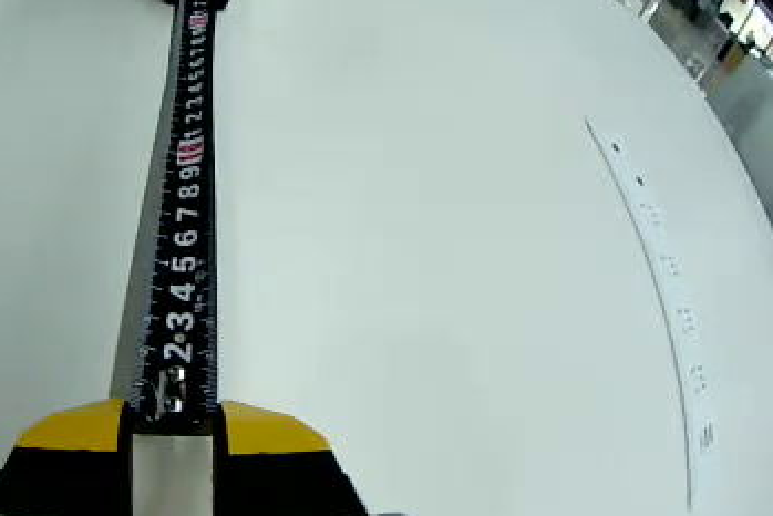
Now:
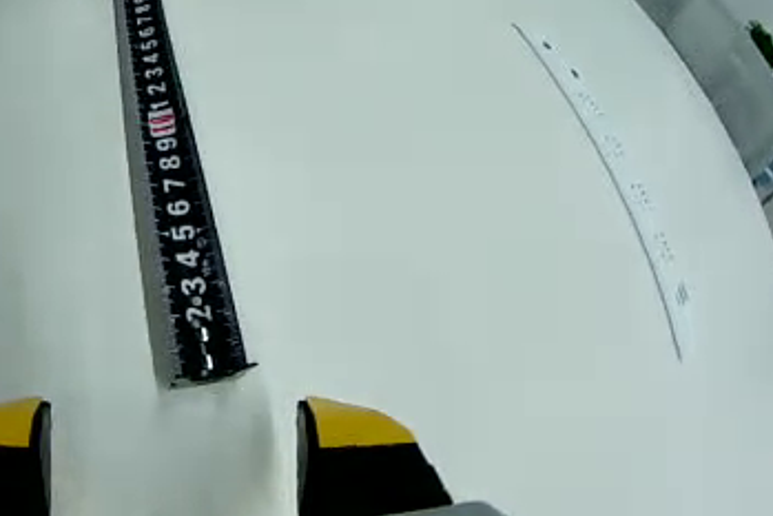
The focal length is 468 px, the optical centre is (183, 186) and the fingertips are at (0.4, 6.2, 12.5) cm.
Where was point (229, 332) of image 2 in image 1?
[205, 378]
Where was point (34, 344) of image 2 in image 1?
[38, 360]
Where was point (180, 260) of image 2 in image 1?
[174, 292]
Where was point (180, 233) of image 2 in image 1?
[181, 264]
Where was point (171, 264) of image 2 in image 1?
[162, 294]
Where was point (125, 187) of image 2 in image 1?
[137, 211]
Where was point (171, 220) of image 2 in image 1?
[175, 250]
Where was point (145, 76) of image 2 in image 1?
[185, 105]
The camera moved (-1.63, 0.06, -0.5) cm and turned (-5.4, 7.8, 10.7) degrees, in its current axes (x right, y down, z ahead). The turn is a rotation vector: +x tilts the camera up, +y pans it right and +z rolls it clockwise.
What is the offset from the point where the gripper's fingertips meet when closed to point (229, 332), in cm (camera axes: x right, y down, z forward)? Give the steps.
Match in image 1: (205, 378)
Lens distortion: small
With the camera's turn undone = (205, 378) rotated by (5.4, -7.8, -10.7) degrees = (172, 327)
Parallax in x = 172 − 229 = -57 px
Pixels from centre = 172 − 183 = -11 px
Depth = (focal length × move right − pixels from centre × move ahead) ÷ parallax = (468 × (-1.63) − (-11) × (-0.5)) ÷ (-57) = (-762.84 − 5.5) ÷ (-57) = -768.34 ÷ (-57) = 13.5 cm
Right of the camera ≈ 1.4 cm
Down from the camera ≈ 4.4 cm
From the fingertips = (right, down, depth) − fingertips = (1.4, 4.4, 13.5) − (0.4, 6.2, 12.5) = (1.0, -1.8, 1.0) cm
Would the fingertips close on that exact spot? no
